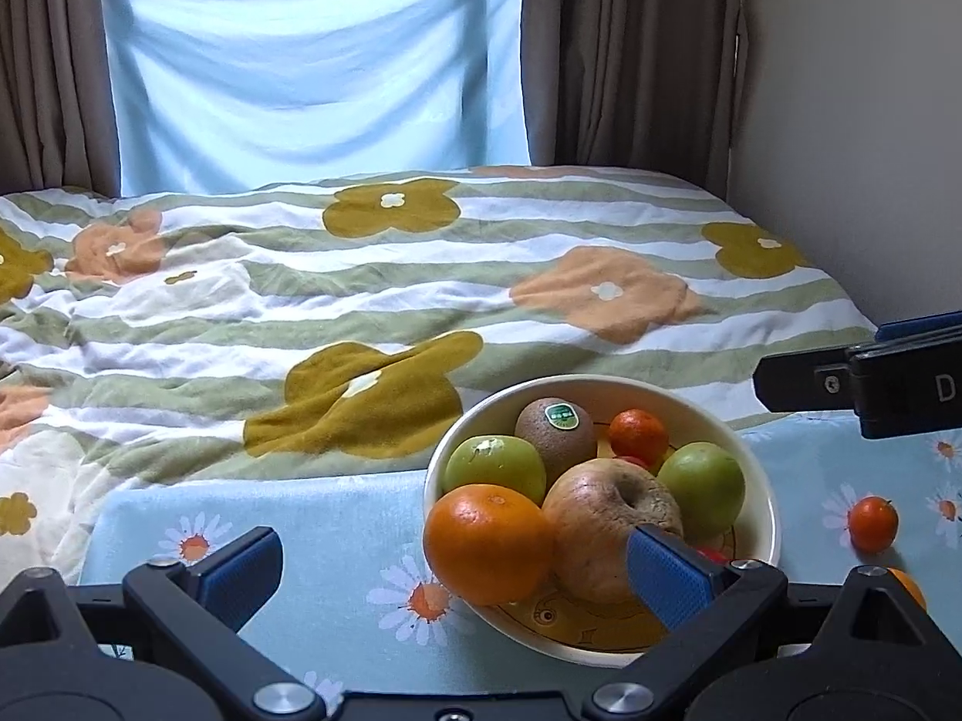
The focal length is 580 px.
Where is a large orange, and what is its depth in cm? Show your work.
Position in the image: (486, 534)
Endpoints: (423, 550), (552, 538)
Span in the image = √((552 − 423)² + (550 − 538)²) = 130 px
Physical span ≈ 5.7 cm
Distance = focal length × physical span / span in the image = 580 × 5.7 / 130 = 25.4 cm
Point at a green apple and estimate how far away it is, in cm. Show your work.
Position in the image: (508, 461)
Endpoints: (448, 459), (545, 473)
Span in the image = √((545 − 448)² + (473 − 459)²) = 98 px
Physical span ≈ 5.1 cm
Distance = focal length × physical span / span in the image = 580 × 5.1 / 98 = 30.2 cm
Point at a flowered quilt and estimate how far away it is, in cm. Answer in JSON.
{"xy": [45, 353], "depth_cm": 78.7}
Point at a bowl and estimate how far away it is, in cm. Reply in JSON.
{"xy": [559, 624], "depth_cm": 27.2}
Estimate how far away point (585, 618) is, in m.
0.274
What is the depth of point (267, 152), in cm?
139.2
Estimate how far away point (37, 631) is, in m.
0.076
